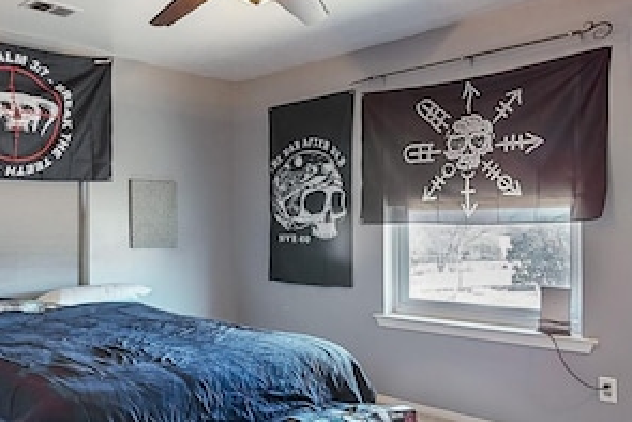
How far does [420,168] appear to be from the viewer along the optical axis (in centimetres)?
417

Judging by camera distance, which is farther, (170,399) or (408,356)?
(408,356)

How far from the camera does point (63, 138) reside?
12.7ft

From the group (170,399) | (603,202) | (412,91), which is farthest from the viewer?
(412,91)

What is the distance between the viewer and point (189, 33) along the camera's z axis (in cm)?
392

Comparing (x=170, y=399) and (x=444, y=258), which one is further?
(x=444, y=258)

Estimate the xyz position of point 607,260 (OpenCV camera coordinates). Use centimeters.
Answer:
(143, 26, 361)

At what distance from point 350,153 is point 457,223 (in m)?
0.89

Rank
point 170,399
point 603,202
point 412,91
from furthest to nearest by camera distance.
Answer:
point 412,91
point 603,202
point 170,399

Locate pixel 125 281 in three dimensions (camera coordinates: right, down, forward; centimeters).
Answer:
(-139, 52, 431)

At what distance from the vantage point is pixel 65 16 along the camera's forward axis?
3.42m

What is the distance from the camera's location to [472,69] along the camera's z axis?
13.2 feet

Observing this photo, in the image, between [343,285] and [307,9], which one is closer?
[307,9]

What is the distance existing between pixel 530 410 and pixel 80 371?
2651mm

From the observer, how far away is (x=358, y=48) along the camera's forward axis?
4499mm

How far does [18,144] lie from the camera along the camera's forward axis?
3.61 m

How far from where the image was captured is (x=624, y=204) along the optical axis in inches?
140

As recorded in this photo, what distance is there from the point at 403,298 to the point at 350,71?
1.62m

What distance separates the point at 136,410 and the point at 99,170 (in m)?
2.51

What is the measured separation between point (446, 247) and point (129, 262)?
2153mm

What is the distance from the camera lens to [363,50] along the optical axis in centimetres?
451

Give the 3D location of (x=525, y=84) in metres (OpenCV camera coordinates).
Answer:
(1.10, -0.69, 3.81)

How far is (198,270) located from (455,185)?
2066 mm
